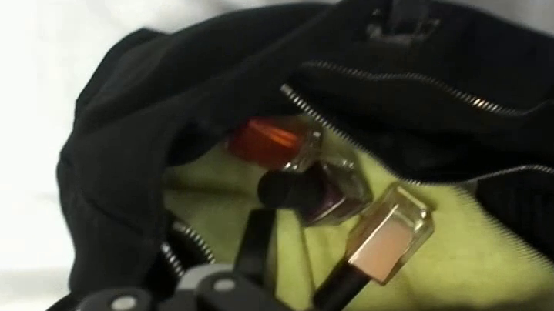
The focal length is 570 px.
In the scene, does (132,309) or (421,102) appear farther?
(421,102)

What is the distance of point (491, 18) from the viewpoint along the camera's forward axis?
19.5 centimetres

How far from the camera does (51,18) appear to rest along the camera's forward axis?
32.6cm

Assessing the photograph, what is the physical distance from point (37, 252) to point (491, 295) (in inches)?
11.70

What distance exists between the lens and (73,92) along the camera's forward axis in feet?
1.131

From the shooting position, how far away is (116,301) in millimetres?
109

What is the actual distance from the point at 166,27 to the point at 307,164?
4.37 inches

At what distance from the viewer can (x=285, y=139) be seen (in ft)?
0.932

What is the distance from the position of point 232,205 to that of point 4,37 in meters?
0.166

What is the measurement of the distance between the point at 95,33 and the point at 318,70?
15.7 cm

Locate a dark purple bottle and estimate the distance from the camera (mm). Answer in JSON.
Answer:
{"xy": [338, 189], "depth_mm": 271}

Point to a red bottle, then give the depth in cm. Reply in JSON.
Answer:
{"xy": [267, 140], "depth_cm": 28.2}

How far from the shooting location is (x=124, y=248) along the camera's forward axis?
0.177 metres

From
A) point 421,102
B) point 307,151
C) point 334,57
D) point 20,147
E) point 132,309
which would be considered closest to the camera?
point 132,309

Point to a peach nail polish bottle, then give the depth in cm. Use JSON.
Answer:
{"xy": [387, 243], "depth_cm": 29.0}

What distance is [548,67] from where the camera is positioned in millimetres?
210

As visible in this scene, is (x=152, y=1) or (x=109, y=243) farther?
(x=152, y=1)

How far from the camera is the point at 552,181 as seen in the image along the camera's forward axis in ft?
0.886

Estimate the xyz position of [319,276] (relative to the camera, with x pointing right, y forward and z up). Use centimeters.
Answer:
(2.4, 31.7, -6.8)

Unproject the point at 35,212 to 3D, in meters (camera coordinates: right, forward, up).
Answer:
(-0.158, 0.387, -0.037)
